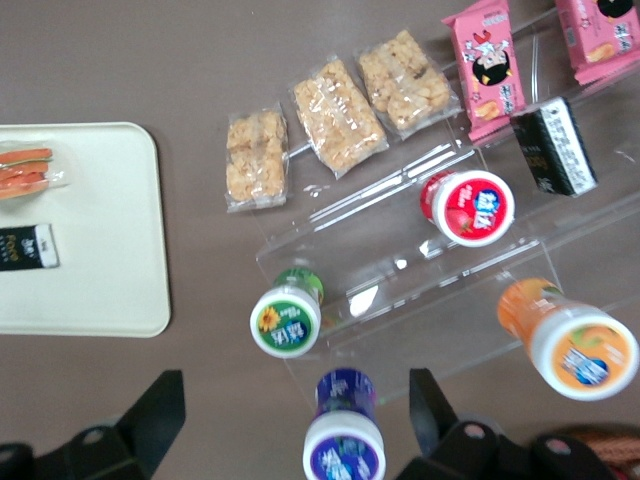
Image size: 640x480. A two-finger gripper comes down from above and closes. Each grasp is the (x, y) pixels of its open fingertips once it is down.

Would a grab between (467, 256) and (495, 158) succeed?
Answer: Yes

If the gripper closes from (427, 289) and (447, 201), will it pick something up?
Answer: No

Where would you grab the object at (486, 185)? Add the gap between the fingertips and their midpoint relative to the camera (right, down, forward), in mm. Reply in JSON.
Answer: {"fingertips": [[446, 249], [481, 158]], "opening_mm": 76, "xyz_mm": [111, -28, 307]}

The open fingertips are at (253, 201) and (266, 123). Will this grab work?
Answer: No

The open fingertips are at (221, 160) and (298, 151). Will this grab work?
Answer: Yes

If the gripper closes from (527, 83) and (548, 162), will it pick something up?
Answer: No

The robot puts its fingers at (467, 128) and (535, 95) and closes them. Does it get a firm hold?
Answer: No

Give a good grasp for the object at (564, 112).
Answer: [[513, 163], [580, 128]]

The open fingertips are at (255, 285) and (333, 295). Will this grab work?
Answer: Yes

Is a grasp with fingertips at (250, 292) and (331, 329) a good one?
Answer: Yes

